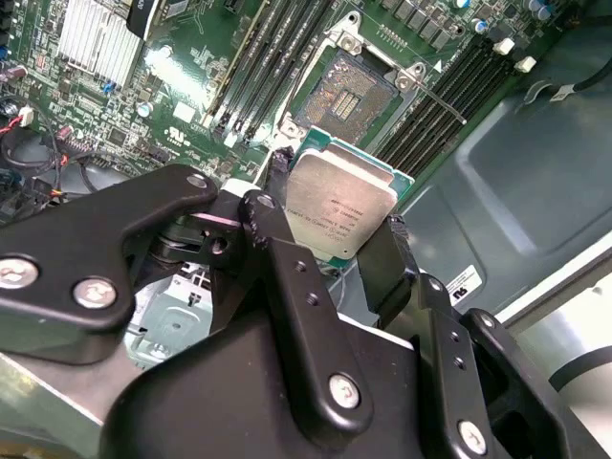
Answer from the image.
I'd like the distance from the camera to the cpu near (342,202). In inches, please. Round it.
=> 6
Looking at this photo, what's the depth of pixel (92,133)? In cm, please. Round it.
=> 28
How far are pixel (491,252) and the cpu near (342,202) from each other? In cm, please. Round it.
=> 12
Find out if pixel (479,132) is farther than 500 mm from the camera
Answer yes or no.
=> No
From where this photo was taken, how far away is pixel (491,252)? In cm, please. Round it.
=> 21
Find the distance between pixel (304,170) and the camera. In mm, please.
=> 138
